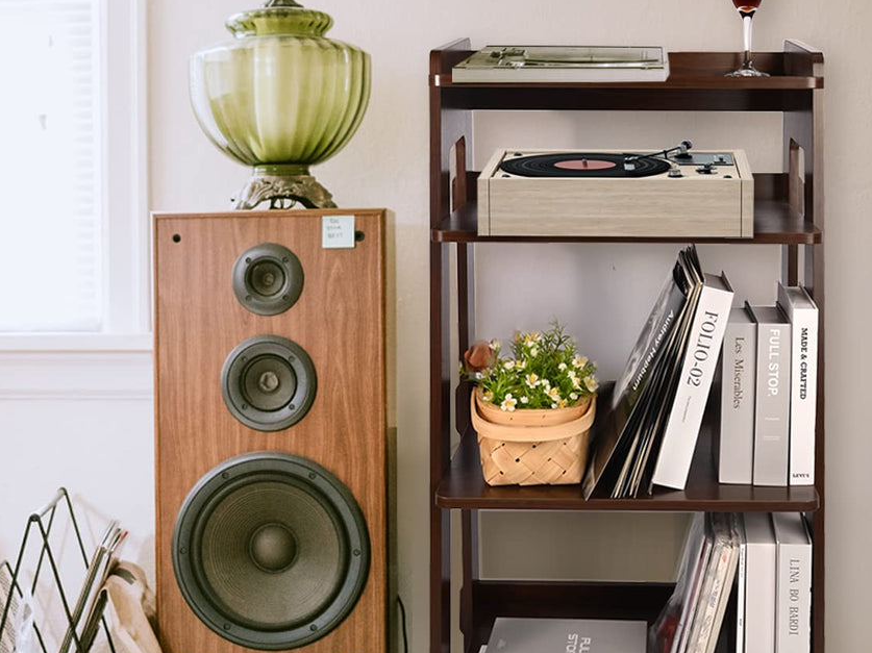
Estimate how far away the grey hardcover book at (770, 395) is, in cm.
192.6
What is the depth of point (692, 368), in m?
1.90
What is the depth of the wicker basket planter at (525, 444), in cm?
195.4
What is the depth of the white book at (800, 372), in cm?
191.5
